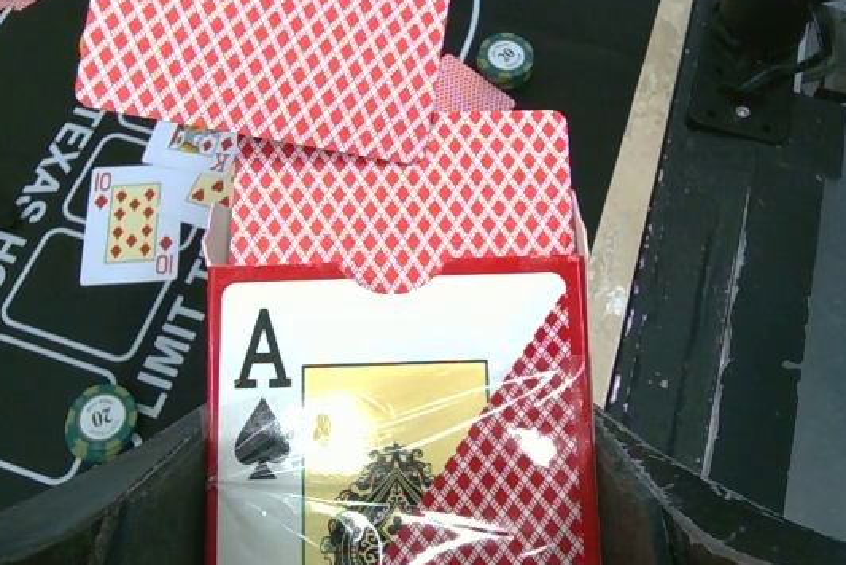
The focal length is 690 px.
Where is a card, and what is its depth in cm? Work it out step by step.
Pixel: (131, 244)
Endpoints: (86, 223), (178, 232)
Apparent size = sqrt((178 - 86)^2 + (232 - 223)^2) = 92 px
Physical size: about 6.3 cm
Depth = focal length * physical size / apparent size = 690 * 6.3 / 92 = 47.2 cm
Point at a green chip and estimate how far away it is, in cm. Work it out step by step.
Pixel: (102, 414)
Endpoints: (88, 460), (113, 386)
Apparent size = sqrt((113 - 88)^2 + (460 - 386)^2) = 78 px
Physical size: about 4.4 cm
Depth = focal length * physical size / apparent size = 690 * 4.4 / 78 = 38.9 cm
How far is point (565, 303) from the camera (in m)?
0.115
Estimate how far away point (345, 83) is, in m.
0.122
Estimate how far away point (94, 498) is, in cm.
8.7
